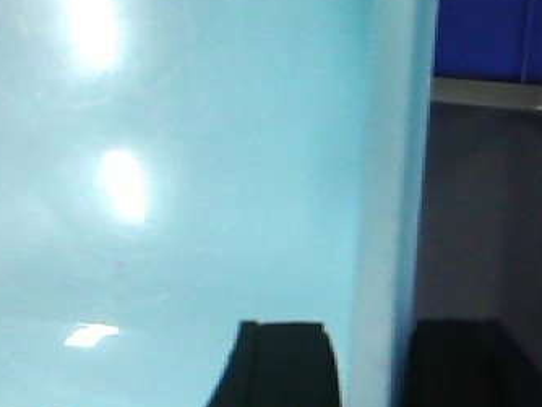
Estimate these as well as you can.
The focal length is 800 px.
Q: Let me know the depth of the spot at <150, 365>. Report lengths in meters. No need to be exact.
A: 0.23 meters
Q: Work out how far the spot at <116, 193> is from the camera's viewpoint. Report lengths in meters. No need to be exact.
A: 0.22 meters
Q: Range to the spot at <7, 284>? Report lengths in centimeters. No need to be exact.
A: 23 centimeters
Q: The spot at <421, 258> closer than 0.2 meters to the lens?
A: no
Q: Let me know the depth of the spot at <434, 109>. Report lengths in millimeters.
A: 553 millimeters
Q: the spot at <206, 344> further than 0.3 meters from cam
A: no
